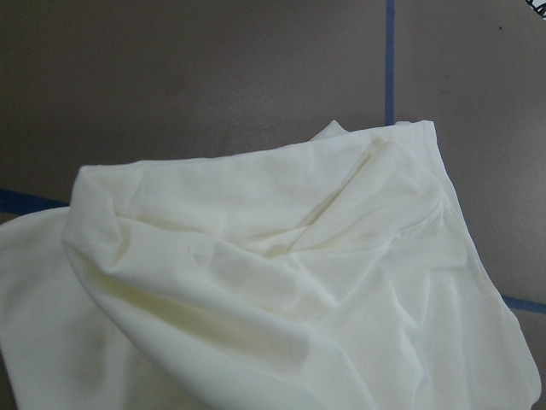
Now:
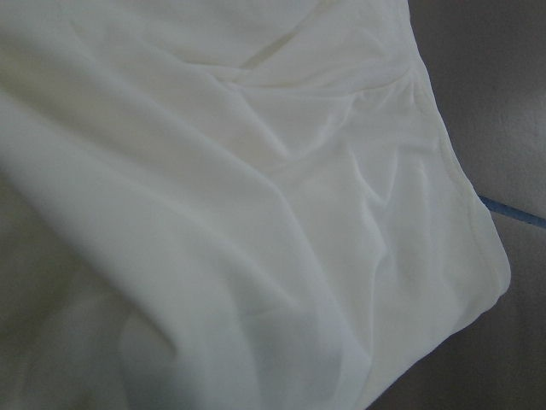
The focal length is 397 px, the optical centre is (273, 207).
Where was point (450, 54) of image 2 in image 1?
[474, 165]
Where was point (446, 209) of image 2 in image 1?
[476, 321]
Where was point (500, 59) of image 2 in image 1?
[521, 159]
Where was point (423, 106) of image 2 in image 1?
[452, 225]
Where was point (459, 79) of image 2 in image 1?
[483, 187]
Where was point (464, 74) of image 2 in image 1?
[488, 182]
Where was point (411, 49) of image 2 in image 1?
[439, 173]
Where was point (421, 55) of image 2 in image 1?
[448, 172]
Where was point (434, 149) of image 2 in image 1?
[463, 265]
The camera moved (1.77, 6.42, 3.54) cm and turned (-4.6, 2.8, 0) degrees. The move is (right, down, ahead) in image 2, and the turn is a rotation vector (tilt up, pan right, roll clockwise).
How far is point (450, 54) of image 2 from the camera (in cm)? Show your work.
In image 1: (474, 165)
Lens distortion: small
Corrected for the turn = (474, 165) rotated by (4.6, -2.8, 0) degrees = (452, 134)
Disparity in y = 134 - 54 = 80 px
Pixels from centre = 134 - 207 = -73 px
Depth = (focal length * move down - pixels from centre * move ahead) / disparity = (397 * 6.42 - (-73) * 3.54) / 80 = (2548.74 - (-258.42)) / 80 = 2807.16 / 80 = 35.1 cm
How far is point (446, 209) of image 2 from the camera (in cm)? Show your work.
In image 1: (476, 321)
Lens distortion: small
Corrected for the turn = (476, 321) rotated by (4.6, -2.8, 0) degrees = (449, 285)
Disparity in y = 285 - 209 = 76 px
Pixels from centre = 285 - 207 = 78 px
Depth = (focal length * move down - pixels from centre * move ahead) / disparity = (397 * 6.42 - 78 * 3.54) / 76 = (2548.74 - 276.12) / 76 = 2272.62 / 76 = 29.9 cm
